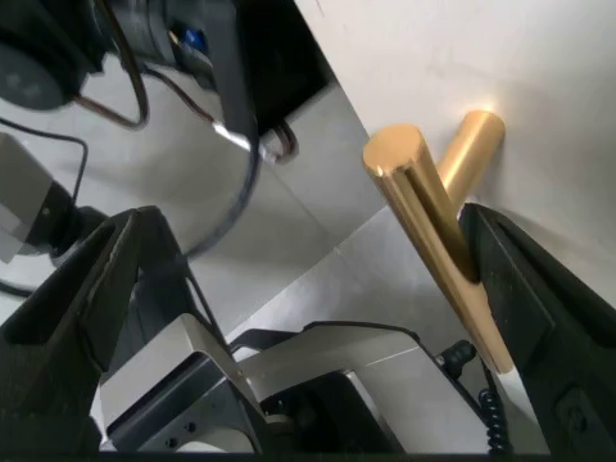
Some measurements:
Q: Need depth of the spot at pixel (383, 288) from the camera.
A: Approx. 856 mm.
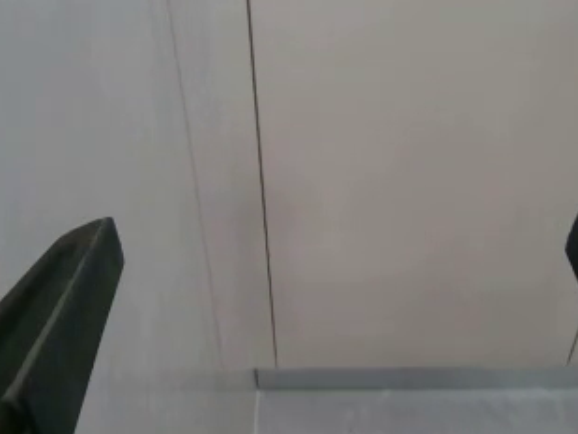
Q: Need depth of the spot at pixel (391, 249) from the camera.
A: Approx. 693 mm.
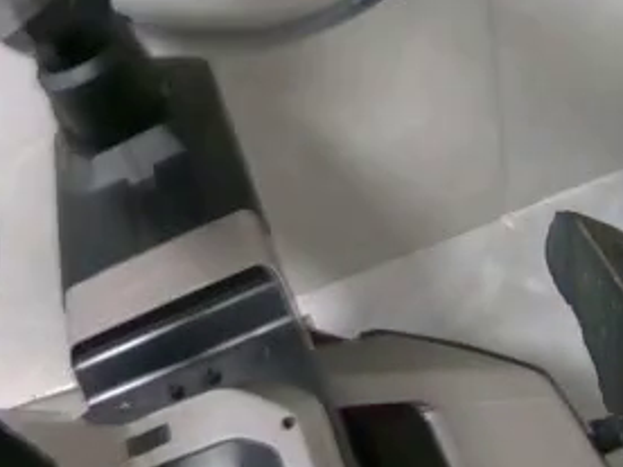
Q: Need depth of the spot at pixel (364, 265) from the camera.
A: Approx. 1005 mm.
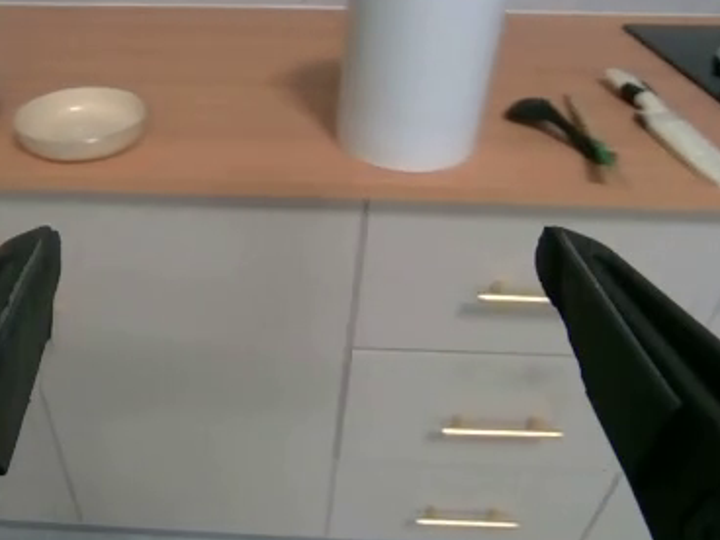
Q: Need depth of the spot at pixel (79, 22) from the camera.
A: Approx. 911 mm.
